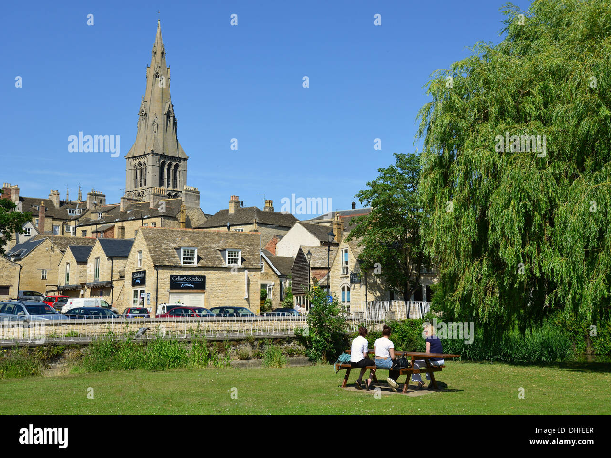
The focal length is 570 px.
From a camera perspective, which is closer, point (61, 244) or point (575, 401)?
point (575, 401)

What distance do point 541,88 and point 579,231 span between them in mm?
5713

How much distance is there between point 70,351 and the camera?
811 inches

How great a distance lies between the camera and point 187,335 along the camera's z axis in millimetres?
23227

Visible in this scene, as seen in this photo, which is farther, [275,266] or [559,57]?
[275,266]

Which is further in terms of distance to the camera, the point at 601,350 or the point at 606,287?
the point at 601,350

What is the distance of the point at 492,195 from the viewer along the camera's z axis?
63.3 ft

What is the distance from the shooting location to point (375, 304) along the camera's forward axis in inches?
1453

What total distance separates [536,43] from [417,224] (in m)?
22.2

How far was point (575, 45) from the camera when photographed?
65.6ft

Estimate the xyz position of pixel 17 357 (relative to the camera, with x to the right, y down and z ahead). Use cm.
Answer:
(-960, 429, 1916)

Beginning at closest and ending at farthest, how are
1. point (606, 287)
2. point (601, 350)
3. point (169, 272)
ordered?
point (606, 287), point (601, 350), point (169, 272)

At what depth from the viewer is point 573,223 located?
17330 mm

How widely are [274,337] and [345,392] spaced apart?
12112 mm

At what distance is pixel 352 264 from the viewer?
160 ft

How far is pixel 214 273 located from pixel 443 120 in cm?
2838

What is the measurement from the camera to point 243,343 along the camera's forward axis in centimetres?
2475

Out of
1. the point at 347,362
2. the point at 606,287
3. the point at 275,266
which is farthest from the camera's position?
the point at 275,266

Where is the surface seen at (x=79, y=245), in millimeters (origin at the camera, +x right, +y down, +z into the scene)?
(-23620, 1751, 60009)

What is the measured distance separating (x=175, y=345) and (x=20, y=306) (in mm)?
10561

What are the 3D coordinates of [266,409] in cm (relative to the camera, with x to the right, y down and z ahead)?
(-75, 346, 1101)

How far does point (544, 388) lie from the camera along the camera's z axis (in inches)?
585

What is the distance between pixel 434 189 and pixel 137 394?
13172 millimetres
